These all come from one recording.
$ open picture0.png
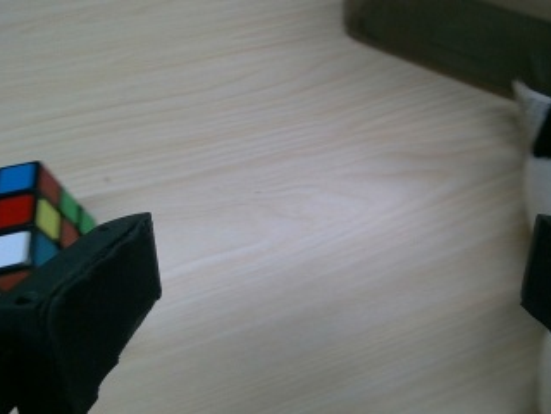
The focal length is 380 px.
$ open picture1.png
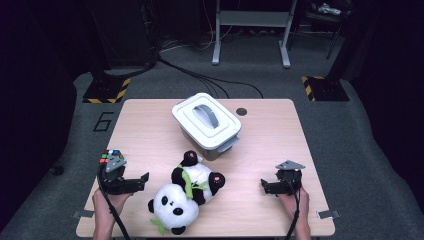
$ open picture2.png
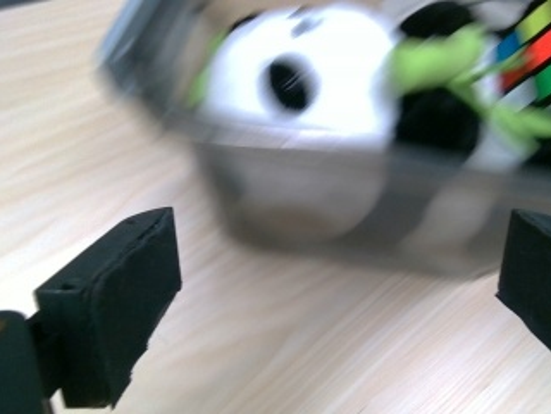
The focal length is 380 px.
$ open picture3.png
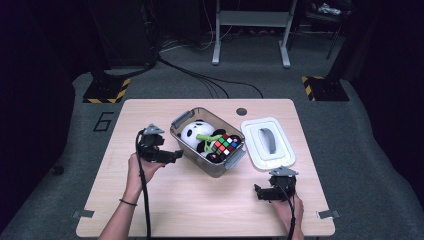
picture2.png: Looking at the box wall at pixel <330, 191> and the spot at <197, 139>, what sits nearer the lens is the spot at <197, 139>.
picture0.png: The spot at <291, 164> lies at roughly 24.6 cm from the camera.
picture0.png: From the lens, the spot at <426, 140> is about 25.1 cm away.
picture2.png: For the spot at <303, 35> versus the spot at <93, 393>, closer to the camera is the spot at <93, 393>.
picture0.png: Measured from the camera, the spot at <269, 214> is 22.6 cm away.
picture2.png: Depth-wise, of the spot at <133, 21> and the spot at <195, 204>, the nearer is the spot at <133, 21>.
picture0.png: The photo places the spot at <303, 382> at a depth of 17.6 cm.
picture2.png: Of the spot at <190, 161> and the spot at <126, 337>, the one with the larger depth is the spot at <190, 161>.
